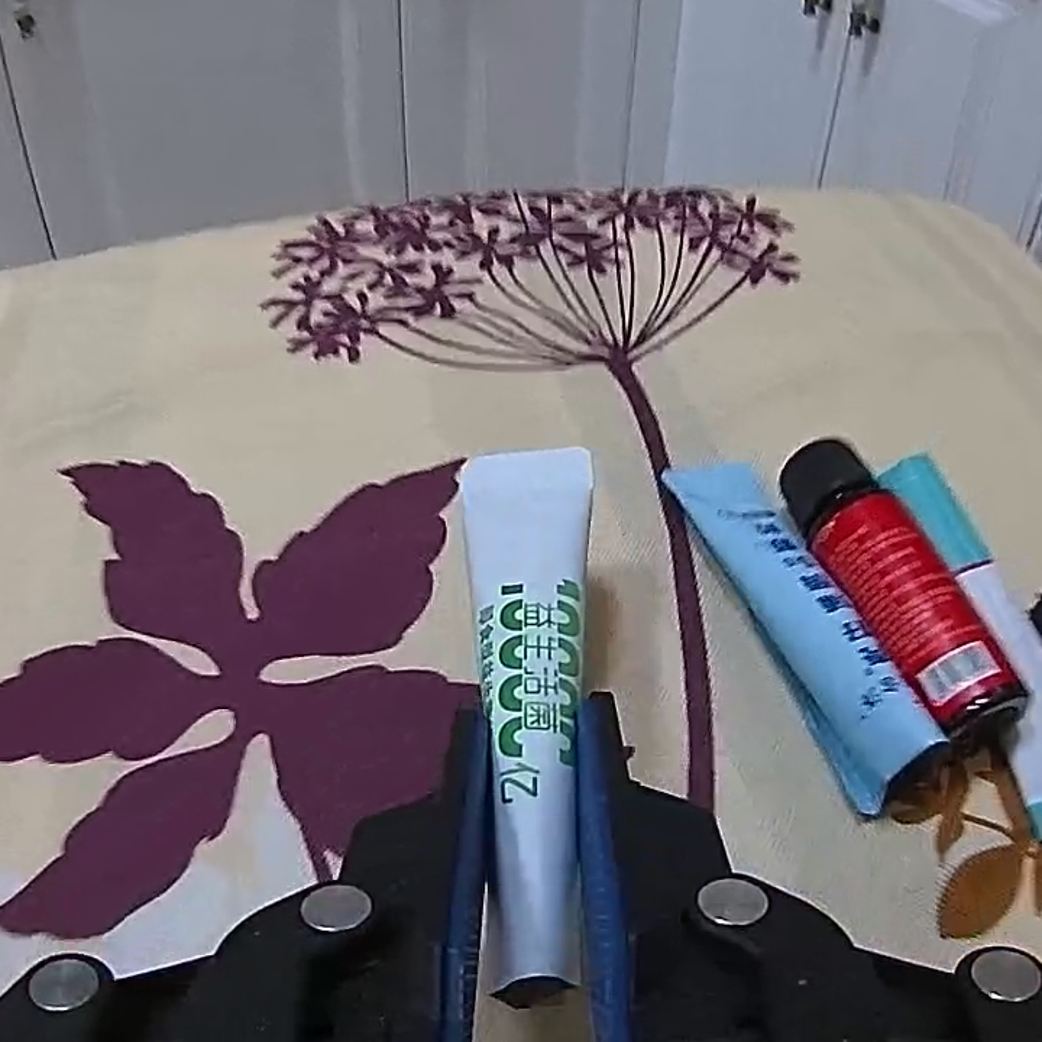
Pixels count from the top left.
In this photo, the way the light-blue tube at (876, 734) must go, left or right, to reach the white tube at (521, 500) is left.
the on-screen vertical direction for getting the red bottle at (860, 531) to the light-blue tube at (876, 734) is down
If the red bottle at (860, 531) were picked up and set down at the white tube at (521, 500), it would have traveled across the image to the left.
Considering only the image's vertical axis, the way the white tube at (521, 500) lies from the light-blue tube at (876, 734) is up.
